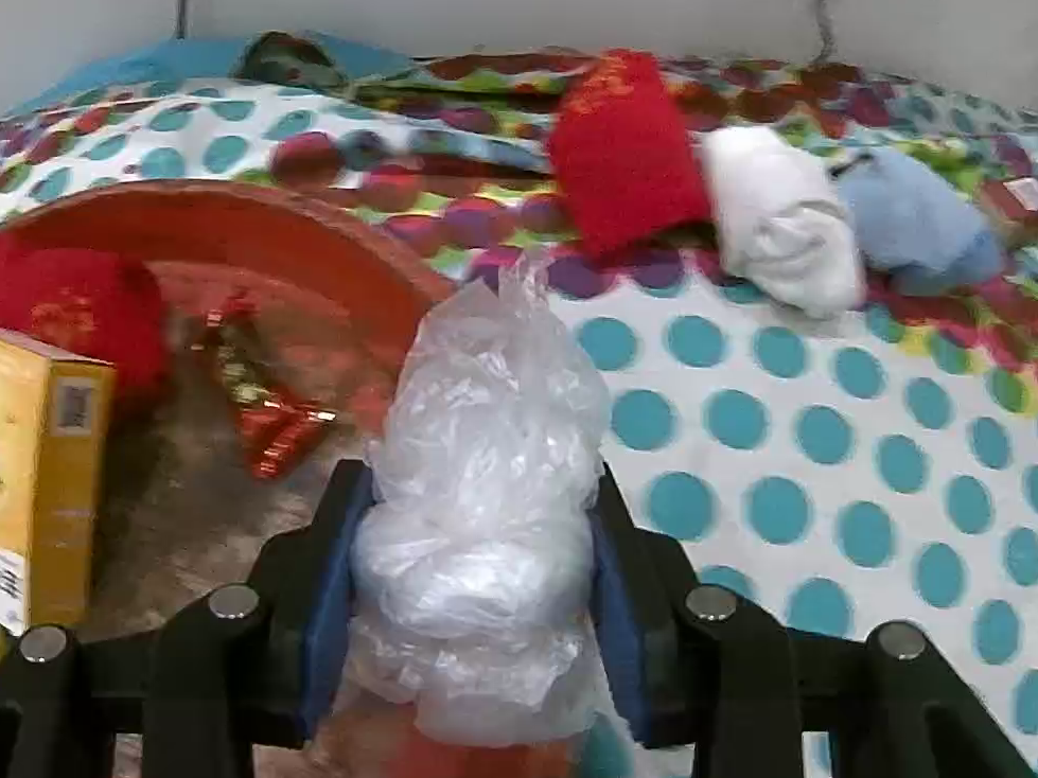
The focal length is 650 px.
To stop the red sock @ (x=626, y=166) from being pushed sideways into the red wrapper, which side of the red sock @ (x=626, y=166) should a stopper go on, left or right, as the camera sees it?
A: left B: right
A: left
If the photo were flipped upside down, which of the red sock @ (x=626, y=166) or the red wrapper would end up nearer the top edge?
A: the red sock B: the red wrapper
B: the red wrapper
